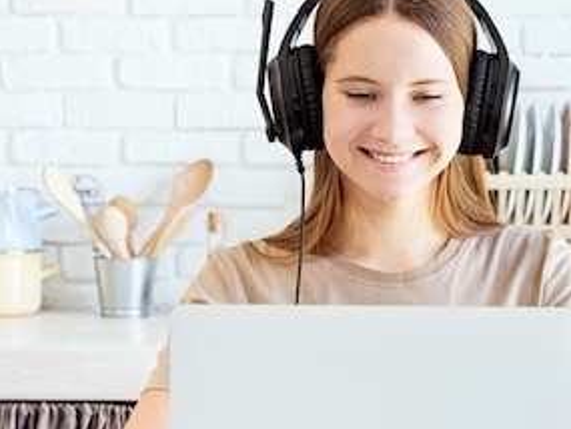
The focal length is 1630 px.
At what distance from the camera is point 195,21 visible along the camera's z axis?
11.1 ft

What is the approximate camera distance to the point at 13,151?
11.3 feet

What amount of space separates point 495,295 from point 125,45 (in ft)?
5.28

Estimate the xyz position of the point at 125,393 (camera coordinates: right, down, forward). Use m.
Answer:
(-0.27, 0.30, 2.76)

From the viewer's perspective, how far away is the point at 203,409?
3.83 ft

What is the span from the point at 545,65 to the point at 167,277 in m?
0.90

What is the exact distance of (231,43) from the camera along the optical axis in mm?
3385

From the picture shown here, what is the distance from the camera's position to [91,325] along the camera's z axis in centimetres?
308

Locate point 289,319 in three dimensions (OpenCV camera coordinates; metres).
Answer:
(0.00, 0.08, 1.17)

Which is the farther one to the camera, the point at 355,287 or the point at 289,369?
the point at 355,287

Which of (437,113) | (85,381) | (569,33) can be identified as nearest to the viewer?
(437,113)

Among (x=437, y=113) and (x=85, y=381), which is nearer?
(x=437, y=113)

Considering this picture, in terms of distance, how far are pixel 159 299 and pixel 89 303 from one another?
15cm

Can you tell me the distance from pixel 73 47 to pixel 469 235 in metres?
1.60

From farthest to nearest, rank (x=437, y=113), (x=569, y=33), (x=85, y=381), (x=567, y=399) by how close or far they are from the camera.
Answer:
(x=569, y=33), (x=85, y=381), (x=437, y=113), (x=567, y=399)

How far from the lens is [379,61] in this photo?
183 cm

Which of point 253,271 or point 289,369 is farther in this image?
point 253,271

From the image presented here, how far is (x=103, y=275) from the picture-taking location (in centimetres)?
322

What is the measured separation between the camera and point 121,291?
3.21 meters

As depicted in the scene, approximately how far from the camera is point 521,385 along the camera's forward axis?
3.79 feet

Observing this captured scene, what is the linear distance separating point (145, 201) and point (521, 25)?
86cm

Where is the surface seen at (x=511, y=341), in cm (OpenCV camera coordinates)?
(16, 9, 116)

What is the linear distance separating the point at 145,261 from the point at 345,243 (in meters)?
1.26
